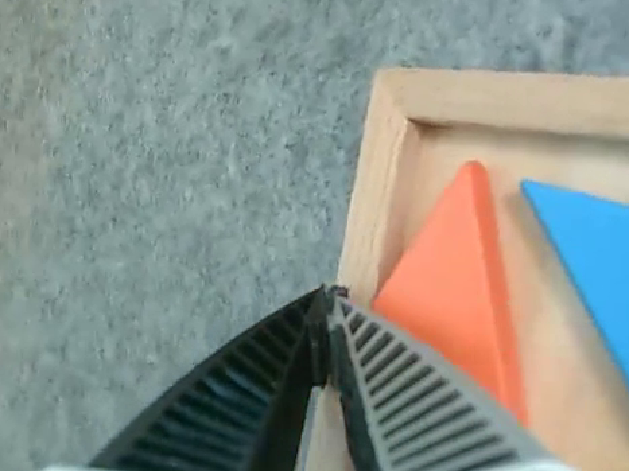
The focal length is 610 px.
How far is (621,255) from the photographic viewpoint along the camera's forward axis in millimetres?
90

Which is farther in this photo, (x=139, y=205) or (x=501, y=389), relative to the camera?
(x=139, y=205)

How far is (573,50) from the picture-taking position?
10.5 centimetres

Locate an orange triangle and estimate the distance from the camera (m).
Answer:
(451, 283), 0.107 m

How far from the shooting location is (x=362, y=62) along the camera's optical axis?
13.3cm

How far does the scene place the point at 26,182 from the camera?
22.7 centimetres

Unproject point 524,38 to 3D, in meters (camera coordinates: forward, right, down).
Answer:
(0.110, 0.039, -0.037)

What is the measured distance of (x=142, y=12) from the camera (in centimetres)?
18.6

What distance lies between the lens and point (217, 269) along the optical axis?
0.527ft

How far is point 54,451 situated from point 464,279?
16.4 cm

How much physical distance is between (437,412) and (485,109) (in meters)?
0.05

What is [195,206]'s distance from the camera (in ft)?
0.55

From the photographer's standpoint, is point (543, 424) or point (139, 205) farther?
point (139, 205)

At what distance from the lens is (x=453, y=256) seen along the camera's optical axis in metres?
0.11

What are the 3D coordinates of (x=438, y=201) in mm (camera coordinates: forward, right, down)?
(110, 23, -6)

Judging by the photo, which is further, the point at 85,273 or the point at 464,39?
the point at 85,273

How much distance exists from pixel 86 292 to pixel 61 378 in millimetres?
32
